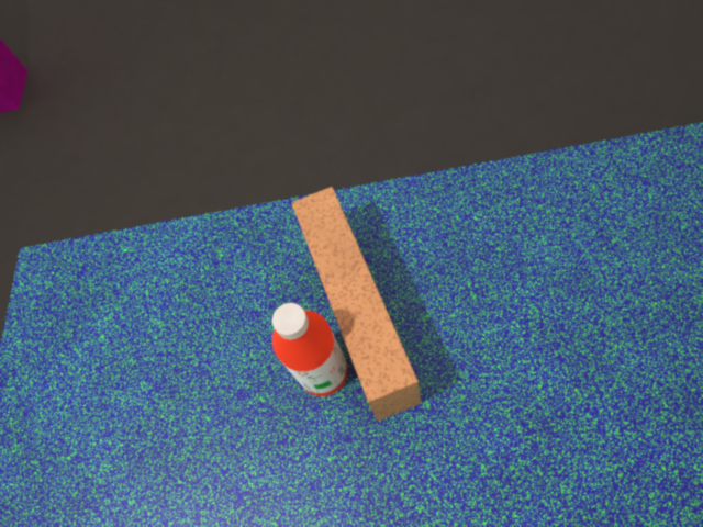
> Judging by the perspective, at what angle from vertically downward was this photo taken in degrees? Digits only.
29
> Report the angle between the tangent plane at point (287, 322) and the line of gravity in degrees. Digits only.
90
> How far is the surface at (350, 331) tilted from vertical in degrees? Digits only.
90
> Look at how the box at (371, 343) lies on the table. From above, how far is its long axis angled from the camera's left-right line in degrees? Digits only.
70
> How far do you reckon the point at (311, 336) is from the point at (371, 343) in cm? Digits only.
7
